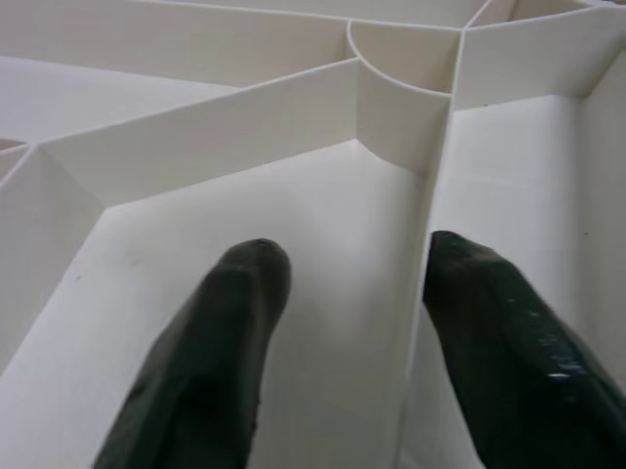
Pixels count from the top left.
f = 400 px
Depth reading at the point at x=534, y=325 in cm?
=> Roughly 6.0 cm
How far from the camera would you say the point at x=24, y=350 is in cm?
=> Roughly 12.3 cm
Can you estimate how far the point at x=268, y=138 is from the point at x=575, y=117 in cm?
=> Roughly 12.2 cm
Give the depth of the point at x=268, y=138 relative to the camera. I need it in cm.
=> Roughly 15.0 cm
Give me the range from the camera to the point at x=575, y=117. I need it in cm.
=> Roughly 15.8 cm
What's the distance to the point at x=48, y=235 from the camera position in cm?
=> Roughly 13.2 cm
